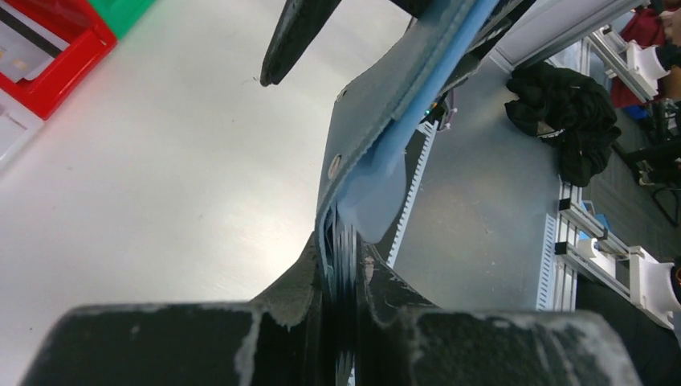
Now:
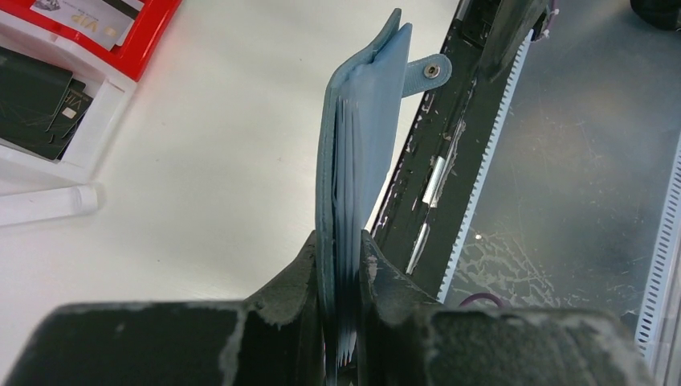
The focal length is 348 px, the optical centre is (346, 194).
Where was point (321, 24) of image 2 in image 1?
[256, 91]
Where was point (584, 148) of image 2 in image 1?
[479, 224]
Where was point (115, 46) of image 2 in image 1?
[23, 79]
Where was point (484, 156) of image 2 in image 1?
[399, 226]
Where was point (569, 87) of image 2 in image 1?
[466, 171]
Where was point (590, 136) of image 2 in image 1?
[483, 214]
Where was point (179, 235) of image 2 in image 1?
[67, 296]
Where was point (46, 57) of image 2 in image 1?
out of view
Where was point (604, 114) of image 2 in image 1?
[492, 196]
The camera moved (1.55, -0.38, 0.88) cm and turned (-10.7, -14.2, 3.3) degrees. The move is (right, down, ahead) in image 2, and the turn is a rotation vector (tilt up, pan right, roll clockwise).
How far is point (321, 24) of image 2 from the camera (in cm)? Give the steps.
Same point in image 1: (256, 91)
Lens distortion: small
Without the rotation = (256, 91) rotated by (10.7, 14.2, -3.3) degrees = (333, 24)
Disparity in x = 333 - 321 = 12 px
Pixels from centre = 333 - 346 = -13 px
Depth = (focal length * move right - pixels from centre * move ahead) / disparity = (348 * 1.55 - (-13) * 0.88) / 12 = (539.4 - (-11.44)) / 12 = 550.84 / 12 = 45.9 cm
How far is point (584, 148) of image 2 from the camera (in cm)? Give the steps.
Same point in image 1: (479, 224)
Lens distortion: small
Without the rotation = (479, 224) rotated by (10.7, 14.2, -3.3) degrees = (591, 147)
Disparity in x = 591 - 584 = 7 px, too small to triangulate
Estimated depth: about 55.6 cm
